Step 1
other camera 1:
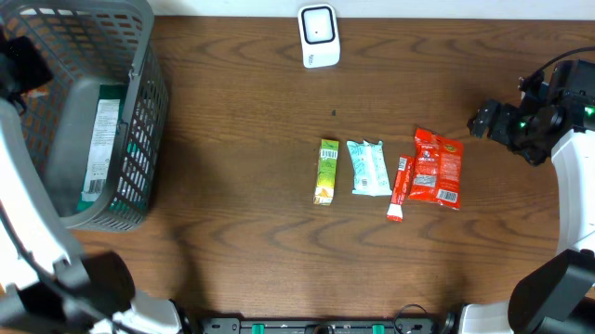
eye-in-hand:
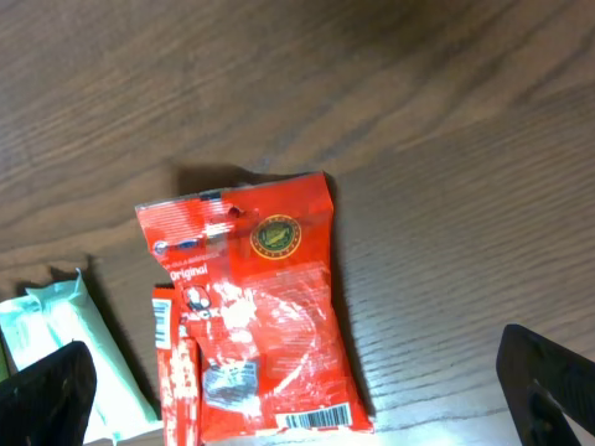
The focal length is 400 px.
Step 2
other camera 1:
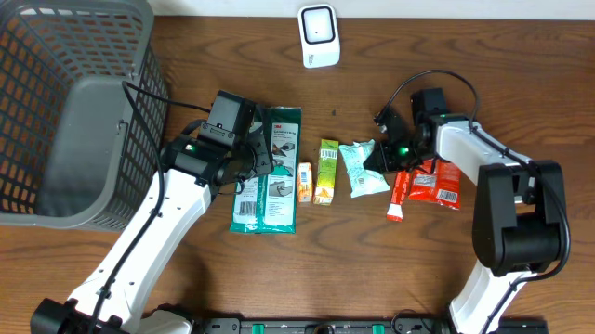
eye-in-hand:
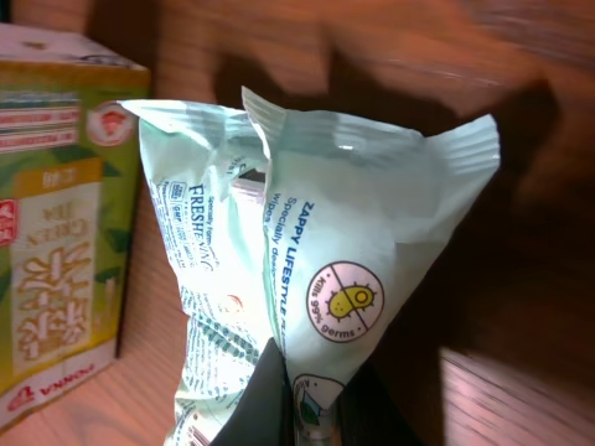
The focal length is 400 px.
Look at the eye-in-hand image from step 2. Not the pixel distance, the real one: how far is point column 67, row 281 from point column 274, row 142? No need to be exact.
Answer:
It's about 103 millimeters.
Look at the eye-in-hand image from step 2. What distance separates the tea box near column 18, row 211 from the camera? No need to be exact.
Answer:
107 millimeters, roughly.
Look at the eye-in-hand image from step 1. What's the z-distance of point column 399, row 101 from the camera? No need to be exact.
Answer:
I'd say 234 millimeters.
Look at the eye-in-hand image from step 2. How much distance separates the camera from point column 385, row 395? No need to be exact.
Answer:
Approximately 65 millimeters.
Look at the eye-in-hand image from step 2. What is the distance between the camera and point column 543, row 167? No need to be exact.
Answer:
Its depth is about 72 millimeters.
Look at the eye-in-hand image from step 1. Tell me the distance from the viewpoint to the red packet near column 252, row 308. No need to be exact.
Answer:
227 millimeters, roughly.
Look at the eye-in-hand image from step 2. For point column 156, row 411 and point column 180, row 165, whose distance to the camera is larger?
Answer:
Probably point column 156, row 411.
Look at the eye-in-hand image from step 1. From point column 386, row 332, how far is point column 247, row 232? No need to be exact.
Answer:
Around 105 millimeters.
